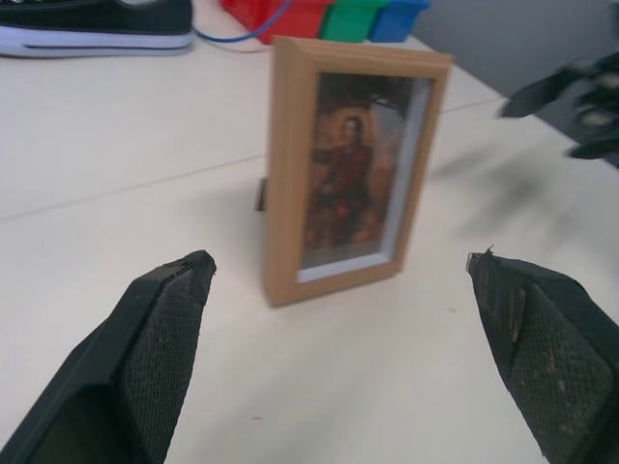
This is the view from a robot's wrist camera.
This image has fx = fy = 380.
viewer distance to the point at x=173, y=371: 76 millimetres.
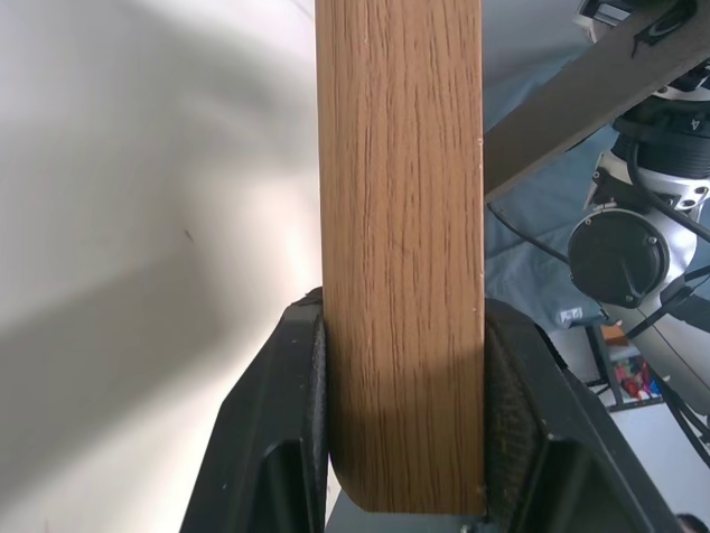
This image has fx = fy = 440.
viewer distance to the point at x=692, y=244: 271 millimetres.
